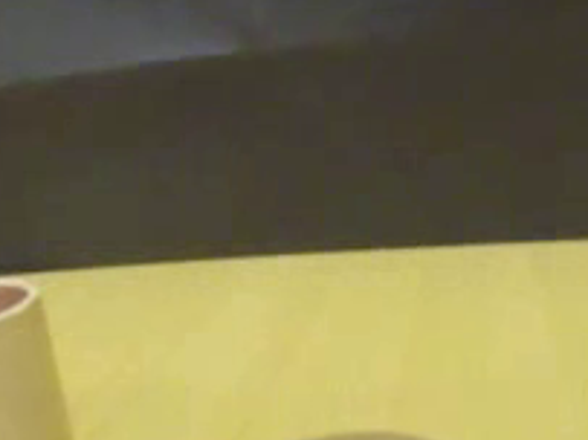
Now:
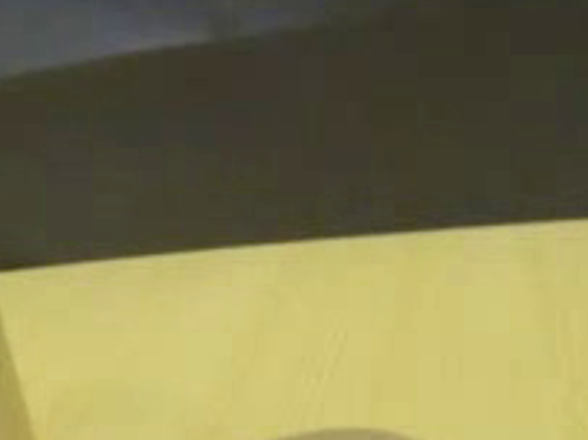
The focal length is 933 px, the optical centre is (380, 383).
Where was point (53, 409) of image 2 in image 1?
[88, 404]
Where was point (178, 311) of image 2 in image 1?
[203, 316]
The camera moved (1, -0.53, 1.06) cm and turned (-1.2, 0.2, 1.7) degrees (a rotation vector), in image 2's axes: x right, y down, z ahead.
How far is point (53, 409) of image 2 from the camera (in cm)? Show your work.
Same point in image 1: (88, 404)
Lens distortion: too large to triangulate
Depth by eye ≈ 44.4 cm
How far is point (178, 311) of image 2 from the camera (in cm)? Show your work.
Same point in image 1: (203, 316)
Lens distortion: too large to triangulate
Depth by eye ≈ 57.2 cm
